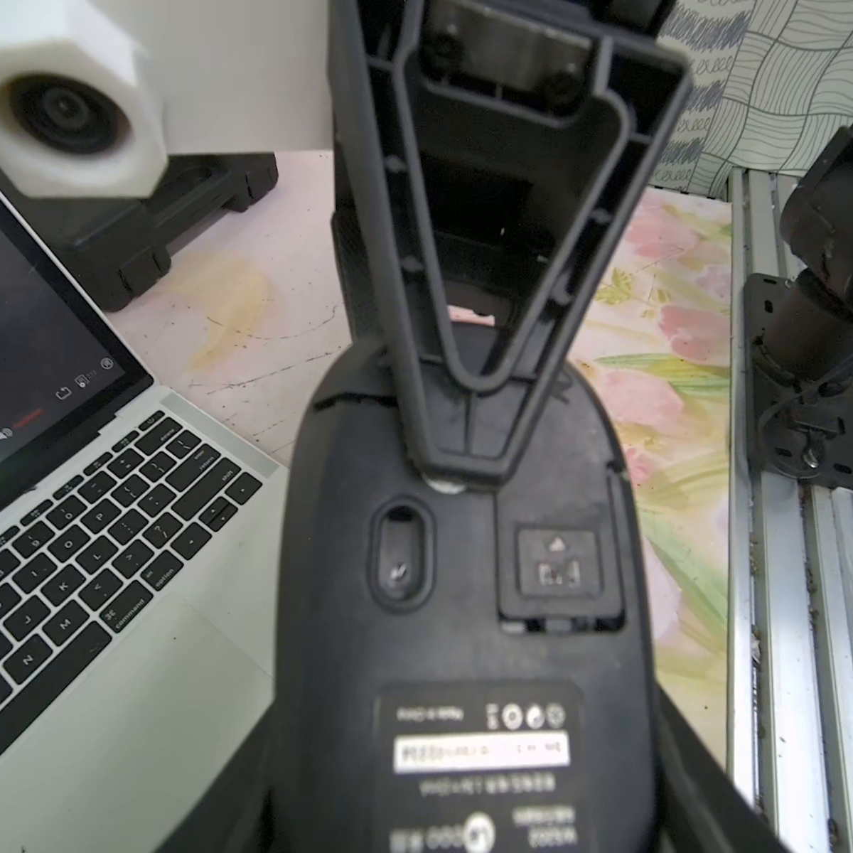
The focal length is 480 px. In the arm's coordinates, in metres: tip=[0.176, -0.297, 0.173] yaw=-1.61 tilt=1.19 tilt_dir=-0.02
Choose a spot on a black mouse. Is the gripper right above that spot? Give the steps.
Black mouse: pixel (454, 590)
Spot straight below the gripper: (463, 685)
Error right in the picture: about 0.000 m
Error up in the picture: about 0.001 m
Picture right, in the arm's axes = (cos(yaw), sin(yaw)) = (cos(-1.61), sin(-1.61)) = (-0.039, -0.999)
Picture up, in the arm's axes = (-sin(yaw), cos(yaw)) = (0.999, -0.039)
Move = error right * picture right + error up * picture up = 0.000 * (-0.039, -0.999) + 0.001 * (0.999, -0.039) = (0.001, 0.000) m
Target = tip + move = (0.176, -0.297) + (0.001, 0.000) = (0.177, -0.297) m
Length of the move = sqrt(0.001^2 + 0.000^2) = 0.001 m
Lined up (within 0.02 m)? 0.001 < 0.02, so yes
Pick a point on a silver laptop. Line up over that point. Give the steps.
Silver laptop: pixel (107, 723)
Spot straight below the gripper: (463, 685)
Error right in the picture: about -0.167 m
Error up in the picture: about 0.019 m (measured in the arm's xy plane; from this camera angle, the point appears below the landing spot)
Picture right, in the arm's axes = (cos(yaw), sin(yaw)) = (cos(-1.61), sin(-1.61)) = (-0.039, -0.999)
Picture up, in the arm's axes = (-sin(yaw), cos(yaw)) = (0.999, -0.039)
Move = error right * picture right + error up * picture up = -0.167 * (-0.039, -0.999) + 0.019 * (0.999, -0.039) = (0.025, 0.166) m
Target = tip + move = (0.176, -0.297) + (0.025, 0.166) = (0.201, -0.131) m
Length of the move = sqrt(0.025^2 + 0.166^2) = 0.168 m
Lined up to begin with (within 0.02 m)? 0.168 >= 0.02, so no
